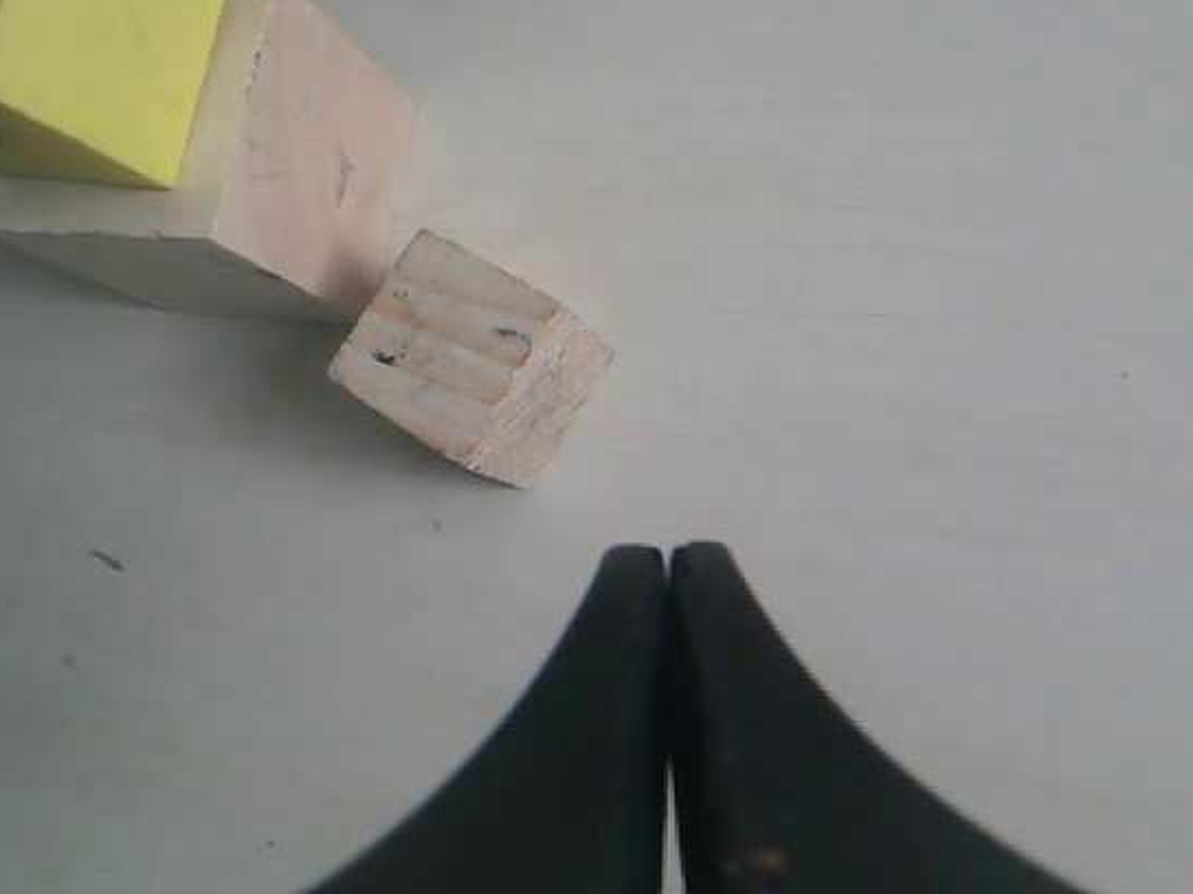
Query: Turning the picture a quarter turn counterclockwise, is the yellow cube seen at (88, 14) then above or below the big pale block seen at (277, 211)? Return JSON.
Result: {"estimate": "below"}
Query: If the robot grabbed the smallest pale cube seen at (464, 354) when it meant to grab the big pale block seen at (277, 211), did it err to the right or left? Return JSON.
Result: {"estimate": "right"}
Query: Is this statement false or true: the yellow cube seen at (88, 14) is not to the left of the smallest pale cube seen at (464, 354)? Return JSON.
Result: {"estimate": "false"}
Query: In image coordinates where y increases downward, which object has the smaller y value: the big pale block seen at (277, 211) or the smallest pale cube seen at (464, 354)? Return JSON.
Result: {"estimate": "the big pale block"}
